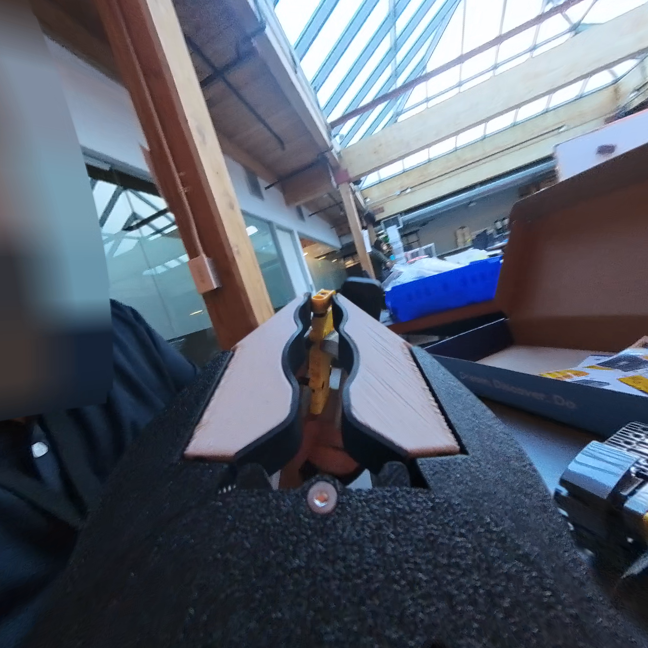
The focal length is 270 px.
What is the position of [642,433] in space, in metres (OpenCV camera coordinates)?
(0.247, 0.084, 0.210)

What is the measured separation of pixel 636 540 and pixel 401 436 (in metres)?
0.21

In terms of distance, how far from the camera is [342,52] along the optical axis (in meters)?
4.12

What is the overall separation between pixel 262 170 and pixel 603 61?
5072 millimetres

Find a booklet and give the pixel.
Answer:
[596, 368]

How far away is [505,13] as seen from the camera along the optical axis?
13.864 ft

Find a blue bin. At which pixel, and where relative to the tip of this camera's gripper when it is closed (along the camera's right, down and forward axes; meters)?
(441, 291), offset (0.311, -0.073, 0.563)

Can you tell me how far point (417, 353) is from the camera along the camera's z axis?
0.09 metres

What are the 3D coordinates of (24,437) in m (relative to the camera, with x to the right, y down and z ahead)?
(-0.256, 0.097, 0.233)

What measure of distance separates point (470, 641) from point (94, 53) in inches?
144.24

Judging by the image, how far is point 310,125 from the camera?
12.471 ft

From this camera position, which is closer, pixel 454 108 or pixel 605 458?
pixel 605 458

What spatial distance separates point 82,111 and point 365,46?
4.25 meters

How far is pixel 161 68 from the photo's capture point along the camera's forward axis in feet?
2.87

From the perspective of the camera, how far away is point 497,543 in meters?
0.05

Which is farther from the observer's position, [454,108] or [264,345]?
[454,108]

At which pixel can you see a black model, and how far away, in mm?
[613,484], 164 mm

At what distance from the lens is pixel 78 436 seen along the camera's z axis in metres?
0.26

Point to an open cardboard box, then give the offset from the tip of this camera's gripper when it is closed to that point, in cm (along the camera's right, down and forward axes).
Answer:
(578,280), offset (44.2, -6.1, 31.9)

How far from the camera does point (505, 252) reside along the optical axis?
57.3 centimetres

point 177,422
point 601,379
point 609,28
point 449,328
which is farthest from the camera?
point 609,28
